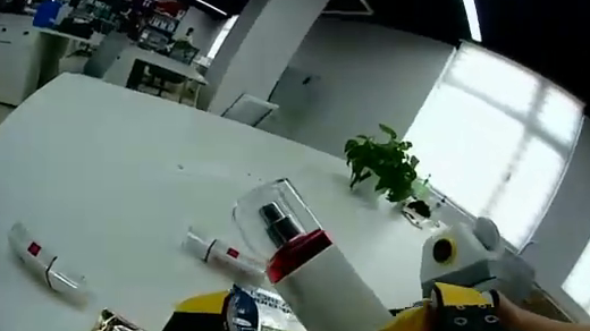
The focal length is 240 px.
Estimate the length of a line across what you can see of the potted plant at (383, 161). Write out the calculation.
True size ~ 35.4 cm
Endpoints: (345, 149), (416, 172)
Size in pixels = sqrt((416 - 345)**2 + (172 - 149)**2) = 75 px
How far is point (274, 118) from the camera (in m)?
3.633
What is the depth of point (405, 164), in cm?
103.5
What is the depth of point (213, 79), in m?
2.472
